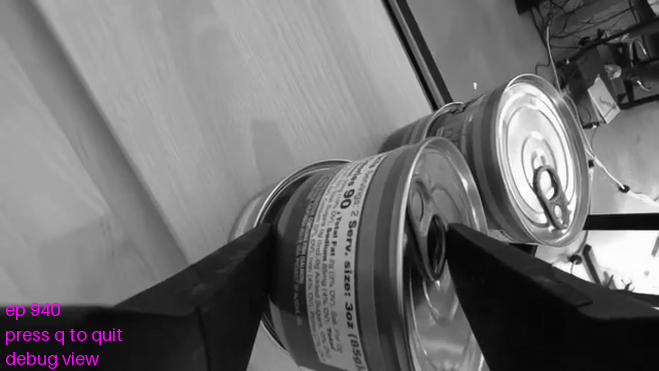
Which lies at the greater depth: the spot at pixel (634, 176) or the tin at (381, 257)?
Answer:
The spot at pixel (634, 176)
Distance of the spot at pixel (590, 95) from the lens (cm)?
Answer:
212.1 centimetres
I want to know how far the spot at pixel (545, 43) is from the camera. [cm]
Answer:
218.6 centimetres
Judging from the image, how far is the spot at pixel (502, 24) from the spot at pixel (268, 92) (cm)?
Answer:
223.3 centimetres
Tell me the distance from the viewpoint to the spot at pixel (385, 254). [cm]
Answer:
7.7 centimetres
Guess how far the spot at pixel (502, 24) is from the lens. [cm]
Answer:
194.5 centimetres
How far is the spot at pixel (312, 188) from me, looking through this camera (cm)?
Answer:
10.4 centimetres
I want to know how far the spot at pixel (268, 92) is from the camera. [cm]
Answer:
18.5 centimetres
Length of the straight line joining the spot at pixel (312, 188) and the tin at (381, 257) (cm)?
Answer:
3.6 centimetres
